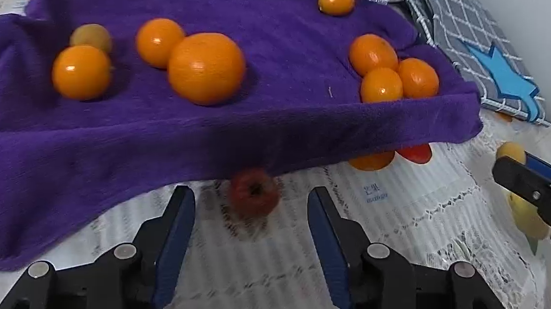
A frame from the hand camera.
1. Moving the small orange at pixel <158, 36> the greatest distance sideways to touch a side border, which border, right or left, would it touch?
Right
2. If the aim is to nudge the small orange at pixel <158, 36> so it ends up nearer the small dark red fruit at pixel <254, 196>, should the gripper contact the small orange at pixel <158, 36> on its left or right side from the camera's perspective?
Left
